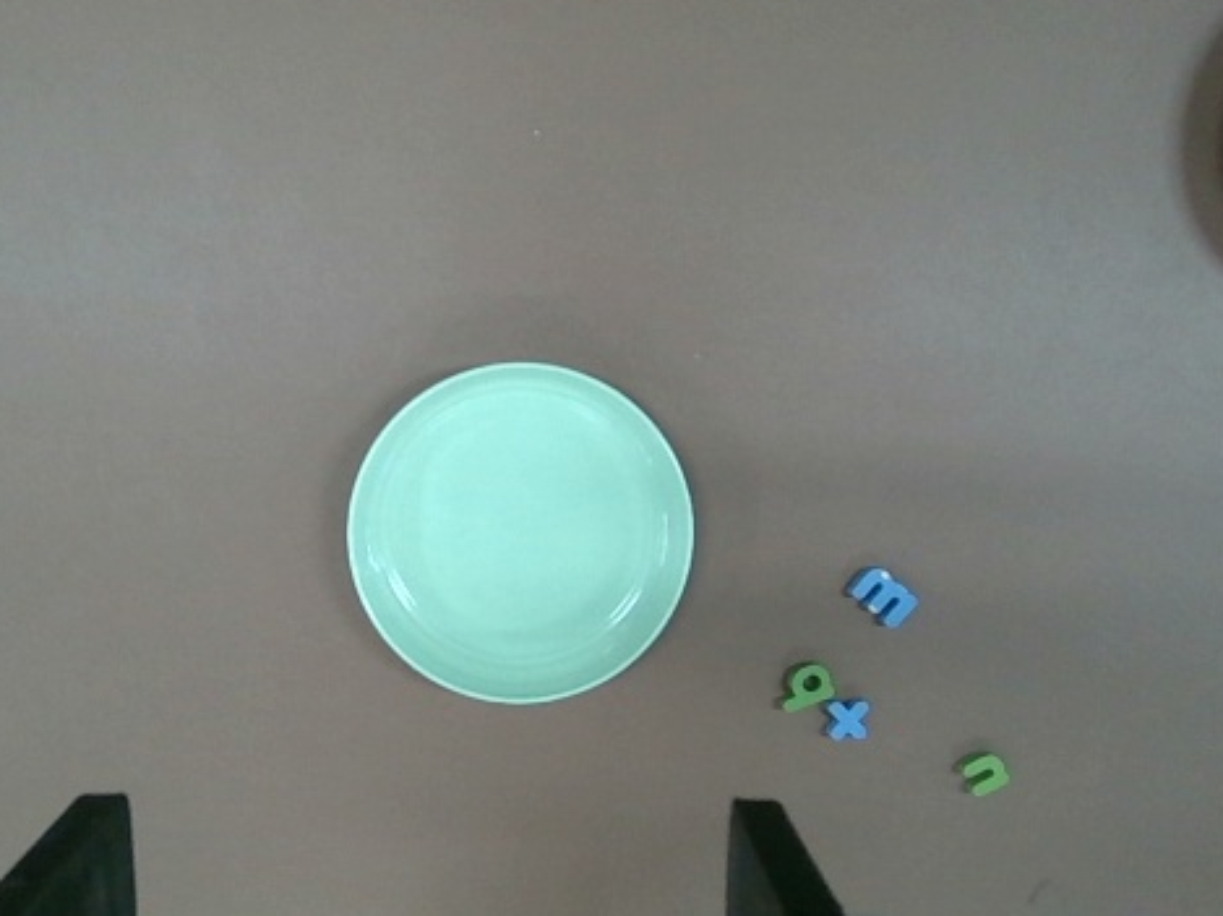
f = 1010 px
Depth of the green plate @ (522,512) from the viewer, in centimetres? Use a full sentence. In this image, the depth of the green plate @ (522,512) is roughly 60 centimetres.
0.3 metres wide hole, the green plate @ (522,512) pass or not yes
